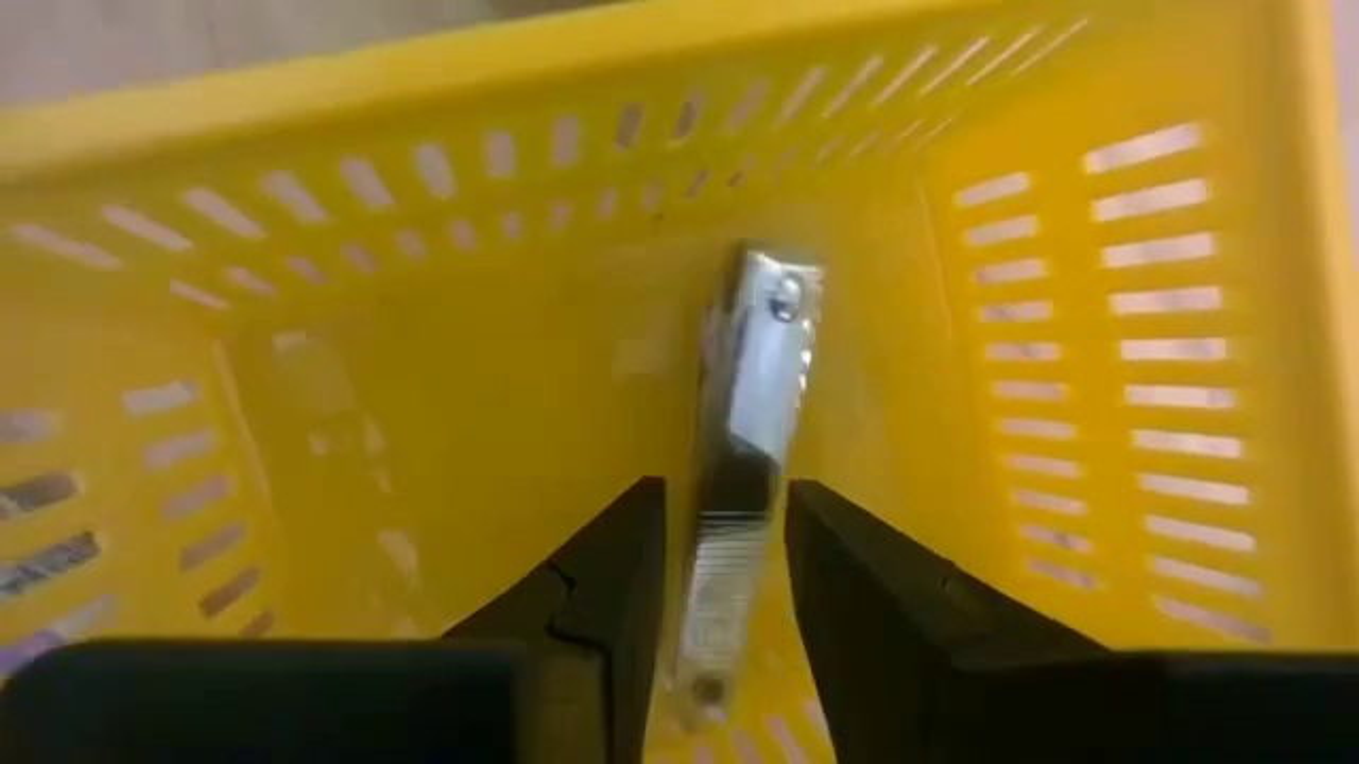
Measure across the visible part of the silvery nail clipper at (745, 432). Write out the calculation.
Actual size: about 7.4 cm
Endpoints: (702, 709), (774, 256)
Apparent size = sqrt((774 - 702)^2 + (709 - 256)^2) = 459 px
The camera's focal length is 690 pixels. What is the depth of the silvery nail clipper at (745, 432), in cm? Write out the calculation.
Distance = focal length * actual size / apparent size = 690 * 7.4 / 459 = 11.1 cm
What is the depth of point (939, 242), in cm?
12.8
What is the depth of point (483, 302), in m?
0.109
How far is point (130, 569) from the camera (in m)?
0.074
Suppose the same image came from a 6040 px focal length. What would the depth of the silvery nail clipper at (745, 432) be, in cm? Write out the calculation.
Distance = focal length * actual size / apparent size = 6040 * 7.4 / 459 = 97.4 cm
